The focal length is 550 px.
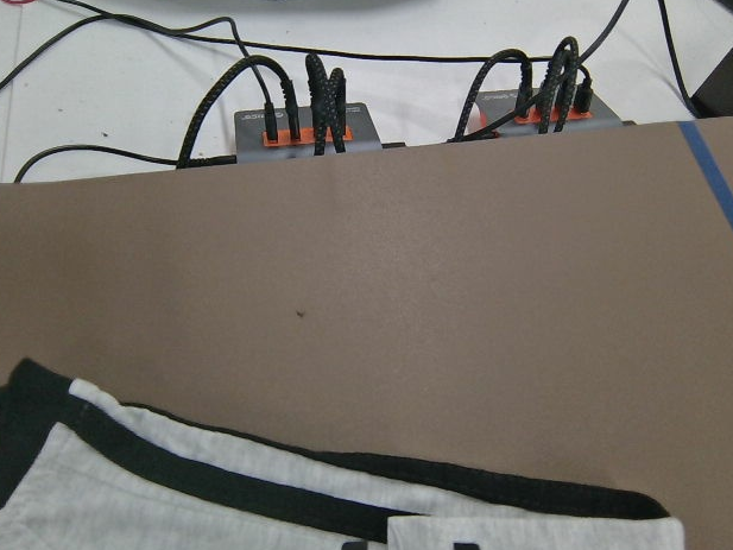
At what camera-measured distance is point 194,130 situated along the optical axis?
274mm

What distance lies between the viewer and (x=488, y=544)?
0.177m

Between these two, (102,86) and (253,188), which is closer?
(253,188)

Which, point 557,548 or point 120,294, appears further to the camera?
point 120,294

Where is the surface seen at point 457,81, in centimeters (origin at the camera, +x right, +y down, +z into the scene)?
(7.3, -15.5, 43.9)

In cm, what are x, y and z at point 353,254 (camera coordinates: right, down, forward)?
(-0.6, -0.9, 24.1)

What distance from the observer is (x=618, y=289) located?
24.6 cm

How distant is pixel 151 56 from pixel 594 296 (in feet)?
1.205

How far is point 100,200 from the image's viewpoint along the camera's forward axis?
242 millimetres

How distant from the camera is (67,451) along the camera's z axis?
0.621 feet

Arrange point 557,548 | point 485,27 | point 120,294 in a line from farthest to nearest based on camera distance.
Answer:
point 485,27, point 120,294, point 557,548

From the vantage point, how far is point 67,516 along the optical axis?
0.601ft

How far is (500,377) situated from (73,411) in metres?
0.160

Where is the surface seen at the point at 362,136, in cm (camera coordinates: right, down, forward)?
(-0.2, -9.2, 36.5)

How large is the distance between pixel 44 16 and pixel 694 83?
54.0cm

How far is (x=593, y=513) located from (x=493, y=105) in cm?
29.1

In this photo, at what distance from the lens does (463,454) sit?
208 mm

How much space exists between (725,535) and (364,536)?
135 millimetres

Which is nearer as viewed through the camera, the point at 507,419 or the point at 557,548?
the point at 557,548

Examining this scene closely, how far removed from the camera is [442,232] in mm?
251

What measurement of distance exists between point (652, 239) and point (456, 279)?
0.325 ft

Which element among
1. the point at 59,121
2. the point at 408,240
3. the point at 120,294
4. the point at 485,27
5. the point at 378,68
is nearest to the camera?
the point at 120,294

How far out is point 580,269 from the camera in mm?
249
